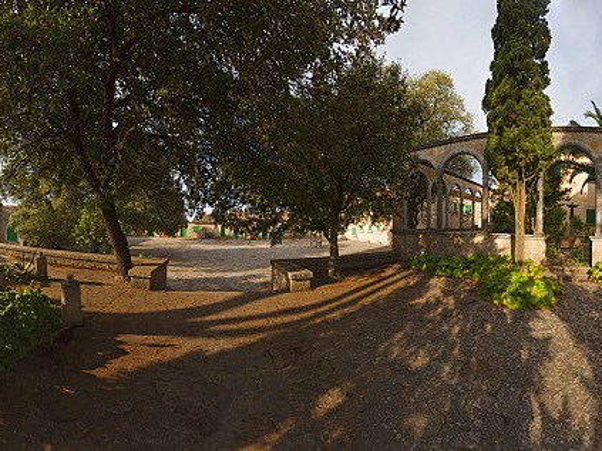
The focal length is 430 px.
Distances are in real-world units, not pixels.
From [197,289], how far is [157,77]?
5324 mm

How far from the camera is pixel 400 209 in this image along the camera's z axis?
13.1 m

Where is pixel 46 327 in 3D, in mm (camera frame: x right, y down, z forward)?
(-2934, 1300, 6767)

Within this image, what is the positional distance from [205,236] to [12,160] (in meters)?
36.1

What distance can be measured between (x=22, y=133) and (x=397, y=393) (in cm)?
906

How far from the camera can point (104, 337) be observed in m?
7.29

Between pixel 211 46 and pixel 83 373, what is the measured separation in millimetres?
5731

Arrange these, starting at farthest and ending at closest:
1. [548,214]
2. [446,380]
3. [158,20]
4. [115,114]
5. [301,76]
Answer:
[548,214] > [115,114] > [301,76] > [158,20] > [446,380]

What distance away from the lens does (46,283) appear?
1090cm

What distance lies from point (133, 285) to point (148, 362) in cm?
485

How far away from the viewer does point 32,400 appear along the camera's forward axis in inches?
219

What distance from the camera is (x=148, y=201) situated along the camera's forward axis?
12.2 metres

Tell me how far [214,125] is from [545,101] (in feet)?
26.1

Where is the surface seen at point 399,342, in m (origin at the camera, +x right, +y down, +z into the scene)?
(1.58, 1.81, 6.50)

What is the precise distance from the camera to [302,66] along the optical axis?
8956 millimetres

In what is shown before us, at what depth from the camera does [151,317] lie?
8.32m

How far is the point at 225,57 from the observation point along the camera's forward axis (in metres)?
8.82

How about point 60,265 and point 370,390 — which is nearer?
point 370,390

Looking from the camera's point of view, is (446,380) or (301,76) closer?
(446,380)

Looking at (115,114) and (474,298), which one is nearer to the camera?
(474,298)

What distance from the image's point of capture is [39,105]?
30.8 feet

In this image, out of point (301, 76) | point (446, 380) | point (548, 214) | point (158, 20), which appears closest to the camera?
point (446, 380)

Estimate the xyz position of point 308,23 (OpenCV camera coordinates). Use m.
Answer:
(0.28, -3.51, 7.80)
